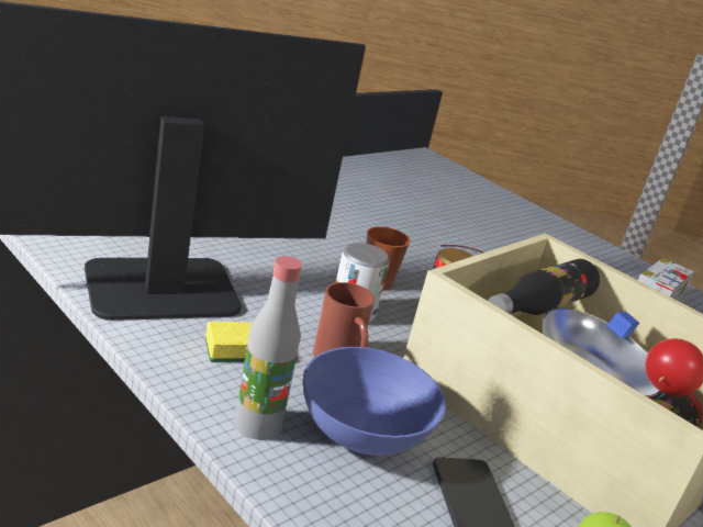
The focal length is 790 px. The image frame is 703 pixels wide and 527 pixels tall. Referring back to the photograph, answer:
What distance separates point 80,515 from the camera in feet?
6.17

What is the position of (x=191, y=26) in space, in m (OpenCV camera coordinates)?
(-0.210, -0.310, 1.038)

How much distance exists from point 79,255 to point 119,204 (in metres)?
0.19

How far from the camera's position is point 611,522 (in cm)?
87.0

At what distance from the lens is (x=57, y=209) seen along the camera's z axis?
1094 millimetres

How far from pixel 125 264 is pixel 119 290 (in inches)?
3.24

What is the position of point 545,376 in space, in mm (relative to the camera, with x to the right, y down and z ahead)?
(238, 138, 979)

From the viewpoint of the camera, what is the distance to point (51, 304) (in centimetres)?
156.3

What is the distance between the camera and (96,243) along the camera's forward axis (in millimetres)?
1308

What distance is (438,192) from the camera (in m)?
1.84

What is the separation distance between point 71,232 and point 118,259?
144 millimetres

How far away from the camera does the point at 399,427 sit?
3.378ft

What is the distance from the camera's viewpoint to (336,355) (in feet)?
3.46

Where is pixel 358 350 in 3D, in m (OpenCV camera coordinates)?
(0.010, 0.117, 1.066)

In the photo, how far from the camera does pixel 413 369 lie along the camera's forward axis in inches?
41.60

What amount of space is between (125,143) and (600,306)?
74.3 centimetres

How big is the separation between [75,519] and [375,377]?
1.14 m

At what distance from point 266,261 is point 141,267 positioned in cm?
22.2
